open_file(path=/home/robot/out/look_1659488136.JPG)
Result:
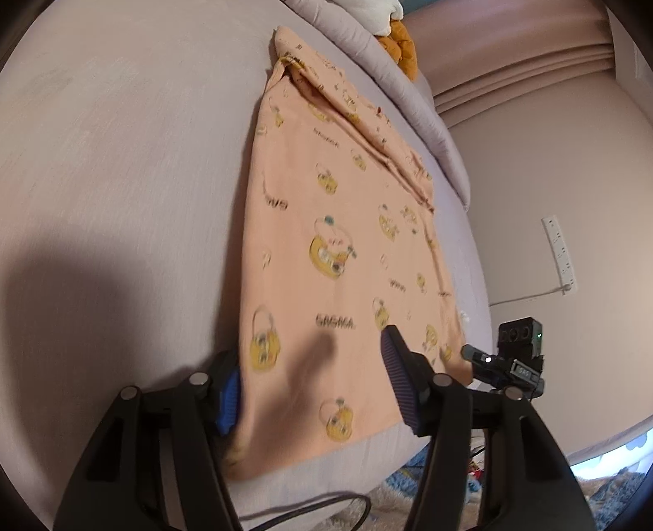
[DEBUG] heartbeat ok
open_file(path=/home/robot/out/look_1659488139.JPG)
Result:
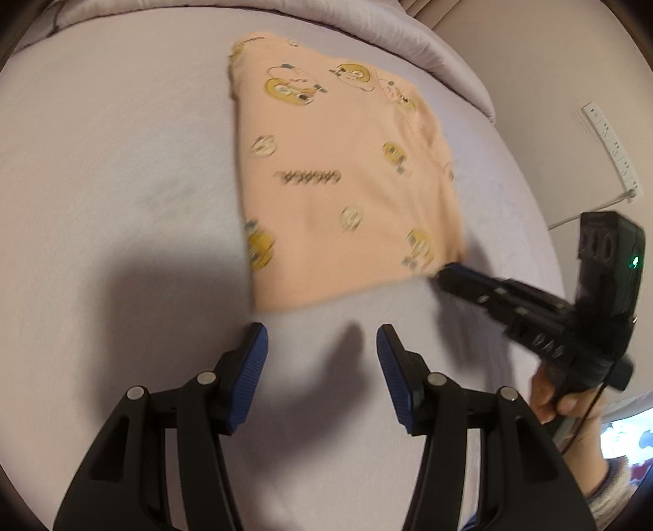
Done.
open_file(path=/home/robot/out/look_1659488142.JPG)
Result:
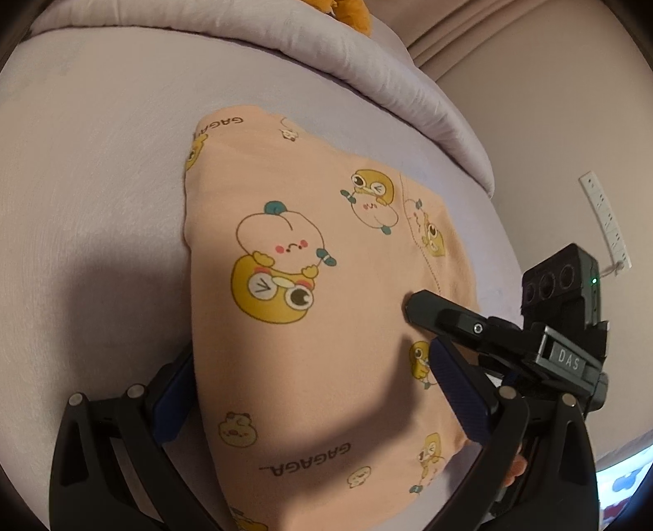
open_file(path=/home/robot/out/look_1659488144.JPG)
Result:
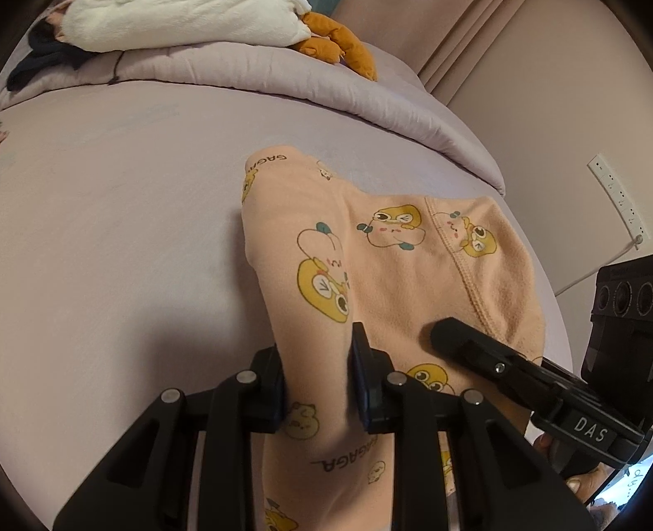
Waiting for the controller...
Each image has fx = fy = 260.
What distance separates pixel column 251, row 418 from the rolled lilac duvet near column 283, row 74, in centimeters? 44.1 cm
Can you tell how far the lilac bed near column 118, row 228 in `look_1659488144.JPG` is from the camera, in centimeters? 13.7 cm
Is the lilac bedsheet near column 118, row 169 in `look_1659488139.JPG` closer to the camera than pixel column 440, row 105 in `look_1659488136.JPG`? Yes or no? yes
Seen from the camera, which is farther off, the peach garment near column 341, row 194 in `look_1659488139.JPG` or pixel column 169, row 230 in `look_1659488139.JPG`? the peach garment near column 341, row 194 in `look_1659488139.JPG`
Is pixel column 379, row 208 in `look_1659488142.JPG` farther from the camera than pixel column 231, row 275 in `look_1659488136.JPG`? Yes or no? yes
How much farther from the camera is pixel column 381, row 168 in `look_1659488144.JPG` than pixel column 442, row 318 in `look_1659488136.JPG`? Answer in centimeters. 4.7 cm
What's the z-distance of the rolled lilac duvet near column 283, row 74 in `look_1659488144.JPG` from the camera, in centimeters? 32.2 cm
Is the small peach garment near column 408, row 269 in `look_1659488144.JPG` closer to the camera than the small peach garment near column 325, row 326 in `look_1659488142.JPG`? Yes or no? no
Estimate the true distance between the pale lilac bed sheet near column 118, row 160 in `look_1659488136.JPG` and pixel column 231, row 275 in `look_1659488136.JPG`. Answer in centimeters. 7.9 cm
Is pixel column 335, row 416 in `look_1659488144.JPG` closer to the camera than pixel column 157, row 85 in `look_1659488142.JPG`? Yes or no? yes
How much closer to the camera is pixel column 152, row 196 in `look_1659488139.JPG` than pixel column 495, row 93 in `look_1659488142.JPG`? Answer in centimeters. 63.9 cm
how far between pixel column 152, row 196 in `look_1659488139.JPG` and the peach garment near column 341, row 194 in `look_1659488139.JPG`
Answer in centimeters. 9.7 cm
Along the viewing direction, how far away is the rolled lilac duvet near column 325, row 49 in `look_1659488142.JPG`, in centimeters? 21.5 cm
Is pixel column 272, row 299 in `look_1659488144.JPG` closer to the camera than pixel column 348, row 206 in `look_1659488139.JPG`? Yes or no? yes
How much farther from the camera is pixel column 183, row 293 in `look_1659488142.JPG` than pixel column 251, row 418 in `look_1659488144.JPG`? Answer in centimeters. 2.4 cm
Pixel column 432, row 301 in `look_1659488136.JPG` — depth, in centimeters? 29.2 cm
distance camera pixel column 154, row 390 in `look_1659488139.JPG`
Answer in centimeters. 7.6 cm
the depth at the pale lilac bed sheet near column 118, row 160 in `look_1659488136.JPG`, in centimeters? 7.7 cm
